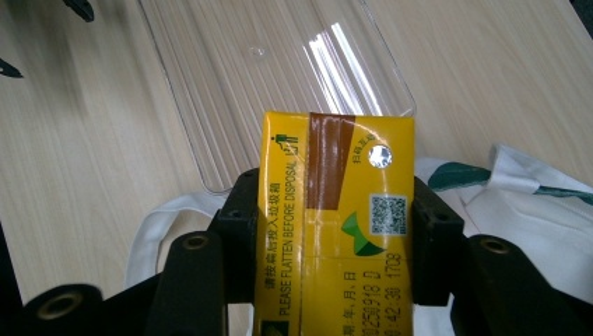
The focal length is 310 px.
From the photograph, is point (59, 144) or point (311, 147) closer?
point (311, 147)

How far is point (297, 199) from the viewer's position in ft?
0.256

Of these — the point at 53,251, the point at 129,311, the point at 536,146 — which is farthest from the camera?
the point at 536,146

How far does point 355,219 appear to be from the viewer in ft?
0.254

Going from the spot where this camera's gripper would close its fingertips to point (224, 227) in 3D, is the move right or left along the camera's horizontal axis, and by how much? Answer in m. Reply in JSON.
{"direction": "left", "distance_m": 0.026}

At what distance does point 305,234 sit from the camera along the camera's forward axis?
7.7cm

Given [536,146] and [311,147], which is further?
[536,146]

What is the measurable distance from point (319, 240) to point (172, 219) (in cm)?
20.5

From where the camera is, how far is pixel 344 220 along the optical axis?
0.077 metres

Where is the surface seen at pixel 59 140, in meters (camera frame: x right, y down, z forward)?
(-0.209, -0.024, 0.266)

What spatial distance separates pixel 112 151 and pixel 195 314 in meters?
0.265

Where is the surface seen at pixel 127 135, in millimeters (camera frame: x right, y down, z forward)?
(-150, -29, 271)

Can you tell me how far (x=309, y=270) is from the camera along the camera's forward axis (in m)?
0.076

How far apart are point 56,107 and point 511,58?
440 millimetres

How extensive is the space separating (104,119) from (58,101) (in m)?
0.045

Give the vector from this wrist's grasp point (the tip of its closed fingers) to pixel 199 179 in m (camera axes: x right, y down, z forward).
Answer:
(-0.094, 0.004, 0.154)

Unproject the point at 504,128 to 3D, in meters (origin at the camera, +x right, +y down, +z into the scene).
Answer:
(0.202, -0.039, 0.293)

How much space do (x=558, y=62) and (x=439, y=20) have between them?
0.129 metres

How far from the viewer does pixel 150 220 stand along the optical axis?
0.776 feet

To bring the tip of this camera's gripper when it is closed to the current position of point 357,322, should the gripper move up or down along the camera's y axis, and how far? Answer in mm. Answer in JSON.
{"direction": "down", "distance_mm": 32}

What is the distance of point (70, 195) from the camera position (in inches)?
10.17

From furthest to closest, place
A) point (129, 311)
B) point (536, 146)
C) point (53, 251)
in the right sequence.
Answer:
point (536, 146) → point (53, 251) → point (129, 311)

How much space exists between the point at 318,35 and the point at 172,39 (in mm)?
140

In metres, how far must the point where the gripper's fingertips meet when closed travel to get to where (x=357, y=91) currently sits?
0.201

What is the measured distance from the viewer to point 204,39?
0.291 metres

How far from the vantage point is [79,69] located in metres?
0.279

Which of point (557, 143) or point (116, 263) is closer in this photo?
point (116, 263)
